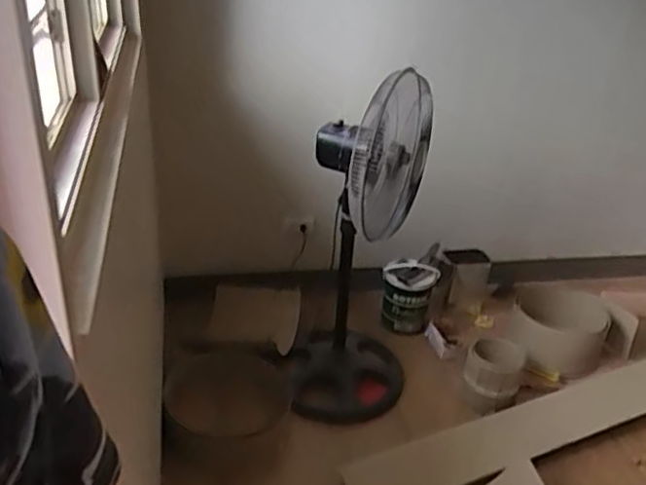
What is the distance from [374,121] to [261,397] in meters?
0.84

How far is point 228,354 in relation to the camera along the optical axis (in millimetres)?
1896

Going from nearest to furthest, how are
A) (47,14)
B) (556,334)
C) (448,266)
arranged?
(47,14) < (556,334) < (448,266)

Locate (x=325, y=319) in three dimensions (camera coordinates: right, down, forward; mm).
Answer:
(8, 260, 2193)

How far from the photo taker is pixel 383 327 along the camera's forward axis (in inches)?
89.20

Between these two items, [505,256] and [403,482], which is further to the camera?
[505,256]

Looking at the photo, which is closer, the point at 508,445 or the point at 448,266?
the point at 508,445

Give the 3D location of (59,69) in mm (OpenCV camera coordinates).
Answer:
(-426, -279, 1056)

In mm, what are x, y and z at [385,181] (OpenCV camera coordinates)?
(162, -157, 1680)

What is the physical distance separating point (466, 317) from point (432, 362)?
0.36 m

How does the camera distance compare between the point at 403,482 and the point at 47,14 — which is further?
the point at 403,482

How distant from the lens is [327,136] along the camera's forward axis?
1624mm

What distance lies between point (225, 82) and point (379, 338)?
972mm

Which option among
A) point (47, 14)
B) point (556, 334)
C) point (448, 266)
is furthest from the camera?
point (448, 266)

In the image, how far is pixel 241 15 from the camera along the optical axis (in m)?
1.86

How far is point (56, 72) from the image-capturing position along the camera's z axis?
1.06 meters

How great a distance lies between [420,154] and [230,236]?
3.048ft

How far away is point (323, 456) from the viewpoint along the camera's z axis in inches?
68.71

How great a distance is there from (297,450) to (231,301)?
1.948 ft

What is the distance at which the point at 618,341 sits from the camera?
211.4cm

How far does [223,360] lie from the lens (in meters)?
1.89

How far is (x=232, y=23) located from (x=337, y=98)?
0.44 meters

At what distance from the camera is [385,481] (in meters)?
1.68
